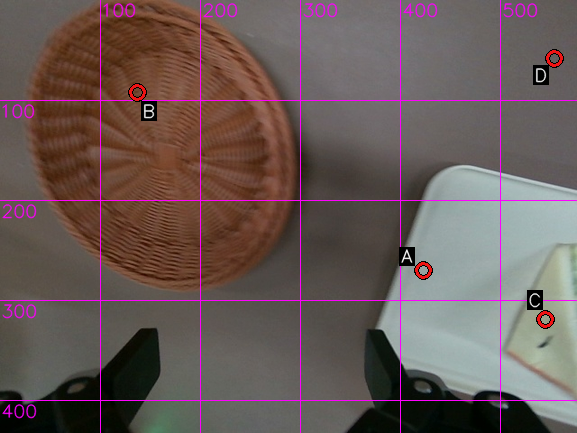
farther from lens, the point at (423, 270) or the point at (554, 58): the point at (423, 270)
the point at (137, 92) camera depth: 375 mm
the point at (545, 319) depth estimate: 374 mm
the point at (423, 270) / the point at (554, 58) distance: 230 mm
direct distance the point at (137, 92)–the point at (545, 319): 504 mm
